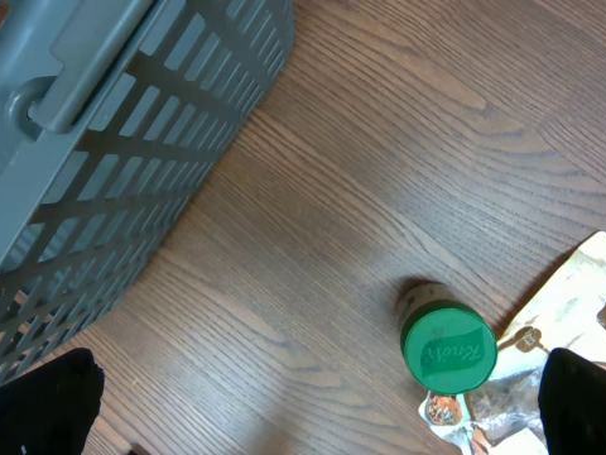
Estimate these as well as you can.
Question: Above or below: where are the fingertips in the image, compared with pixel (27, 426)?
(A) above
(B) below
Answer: A

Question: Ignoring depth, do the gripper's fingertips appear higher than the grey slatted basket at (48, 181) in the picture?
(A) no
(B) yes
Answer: A

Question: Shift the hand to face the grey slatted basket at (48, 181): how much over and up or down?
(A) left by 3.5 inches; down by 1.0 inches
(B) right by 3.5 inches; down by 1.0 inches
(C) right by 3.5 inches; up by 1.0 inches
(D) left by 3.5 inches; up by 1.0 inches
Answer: D

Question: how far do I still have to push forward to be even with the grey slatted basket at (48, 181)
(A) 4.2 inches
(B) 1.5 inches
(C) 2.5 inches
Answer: C

